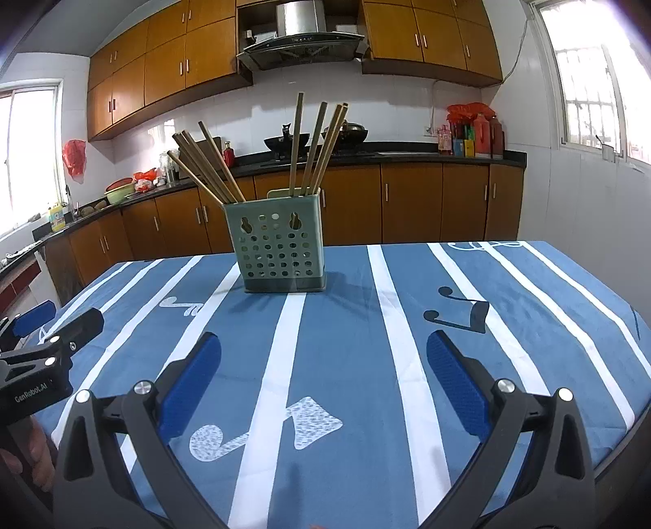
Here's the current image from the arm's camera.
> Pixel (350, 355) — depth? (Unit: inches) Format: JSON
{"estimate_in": 9.8}
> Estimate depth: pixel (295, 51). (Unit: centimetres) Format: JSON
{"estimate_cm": 124.2}
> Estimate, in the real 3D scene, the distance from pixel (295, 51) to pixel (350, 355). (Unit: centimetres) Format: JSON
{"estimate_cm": 187.0}
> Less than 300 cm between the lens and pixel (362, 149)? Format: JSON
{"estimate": true}
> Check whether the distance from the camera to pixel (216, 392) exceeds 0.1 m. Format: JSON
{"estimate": true}
